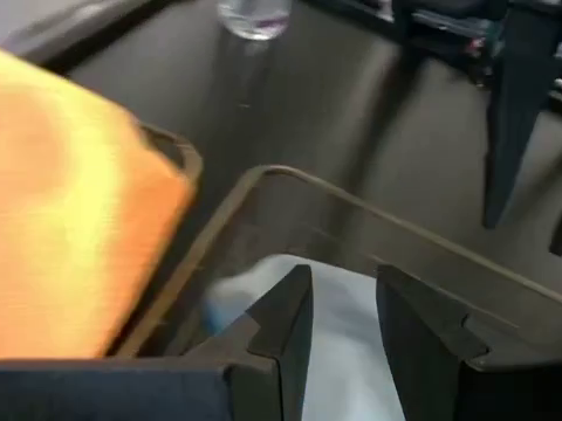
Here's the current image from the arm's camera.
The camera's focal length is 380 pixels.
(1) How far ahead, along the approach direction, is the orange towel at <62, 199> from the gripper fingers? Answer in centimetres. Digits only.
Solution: 1.1
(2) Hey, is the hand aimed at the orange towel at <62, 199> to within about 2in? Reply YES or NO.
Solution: NO
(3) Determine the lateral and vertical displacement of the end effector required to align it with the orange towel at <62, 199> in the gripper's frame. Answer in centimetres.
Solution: left 8.5, up 2.1
